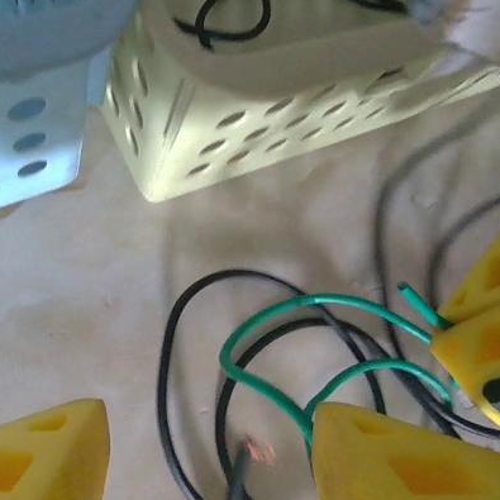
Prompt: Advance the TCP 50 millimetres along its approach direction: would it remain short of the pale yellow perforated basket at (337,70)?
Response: nope

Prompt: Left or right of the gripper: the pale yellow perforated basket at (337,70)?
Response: Right!

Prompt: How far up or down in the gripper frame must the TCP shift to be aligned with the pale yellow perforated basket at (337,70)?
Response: 60 millimetres up

